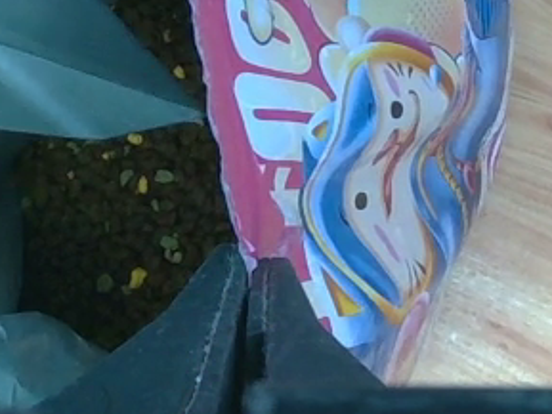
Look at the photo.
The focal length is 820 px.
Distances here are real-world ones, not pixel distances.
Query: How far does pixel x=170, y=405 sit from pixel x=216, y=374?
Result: 11 mm
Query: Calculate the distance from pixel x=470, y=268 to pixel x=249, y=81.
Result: 319 mm
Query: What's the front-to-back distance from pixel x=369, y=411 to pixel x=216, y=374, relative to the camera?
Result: 57 mm
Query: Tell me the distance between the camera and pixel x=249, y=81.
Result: 144 mm
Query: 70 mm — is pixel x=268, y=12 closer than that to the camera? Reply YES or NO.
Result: NO
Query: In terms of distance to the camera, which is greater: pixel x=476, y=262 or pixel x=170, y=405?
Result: pixel x=476, y=262
